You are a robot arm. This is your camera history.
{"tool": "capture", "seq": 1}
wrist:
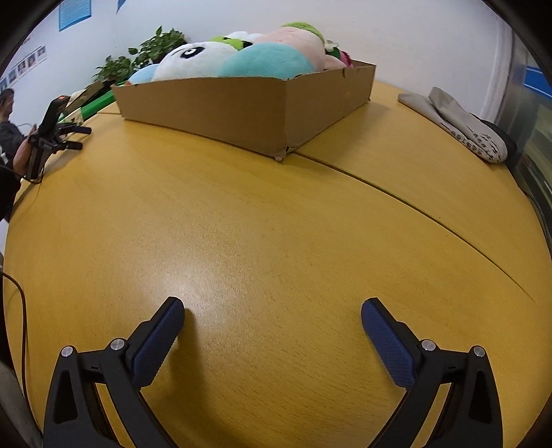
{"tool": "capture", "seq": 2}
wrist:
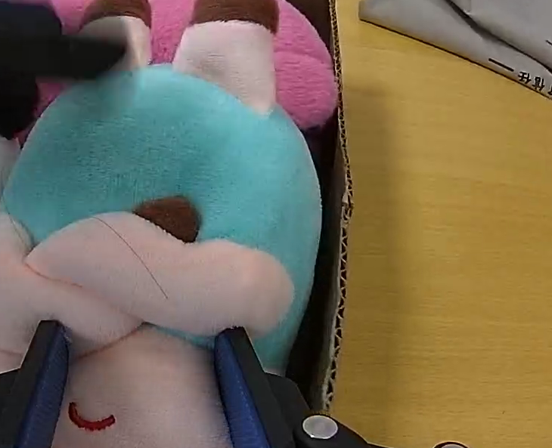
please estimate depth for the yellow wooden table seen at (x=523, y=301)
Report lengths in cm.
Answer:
23.5 cm
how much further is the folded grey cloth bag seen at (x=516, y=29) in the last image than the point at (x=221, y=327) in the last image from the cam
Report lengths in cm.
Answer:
28.8 cm
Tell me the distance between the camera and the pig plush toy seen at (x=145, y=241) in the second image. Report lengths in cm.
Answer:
10.7 cm
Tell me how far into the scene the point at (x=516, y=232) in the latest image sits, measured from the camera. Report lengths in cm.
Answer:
26.8 cm
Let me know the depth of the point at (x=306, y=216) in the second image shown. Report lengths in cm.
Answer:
13.4 cm
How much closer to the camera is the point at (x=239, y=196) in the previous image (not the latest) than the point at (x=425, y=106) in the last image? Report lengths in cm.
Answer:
18.7 cm
